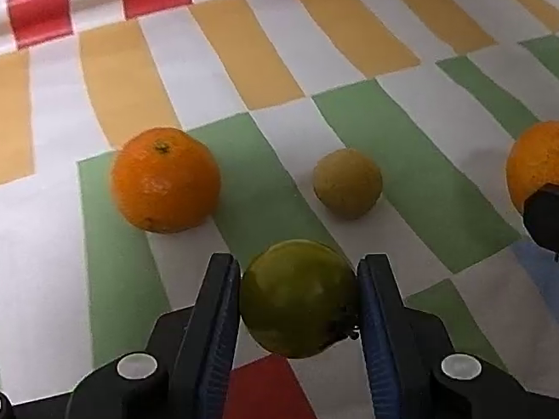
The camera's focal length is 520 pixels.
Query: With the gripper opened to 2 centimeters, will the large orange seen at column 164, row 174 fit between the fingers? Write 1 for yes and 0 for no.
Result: 0
